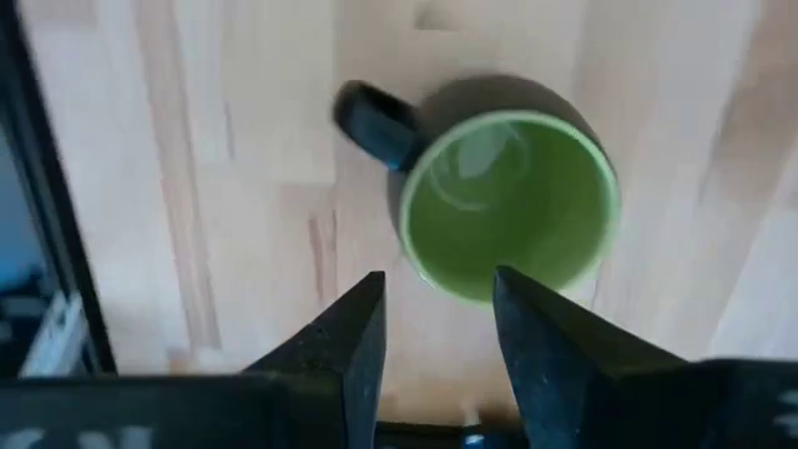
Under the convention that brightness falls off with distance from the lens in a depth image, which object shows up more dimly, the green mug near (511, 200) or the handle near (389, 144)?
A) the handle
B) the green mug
B
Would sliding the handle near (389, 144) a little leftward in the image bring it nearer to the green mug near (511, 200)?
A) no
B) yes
A
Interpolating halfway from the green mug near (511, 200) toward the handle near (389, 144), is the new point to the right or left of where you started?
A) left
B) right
A
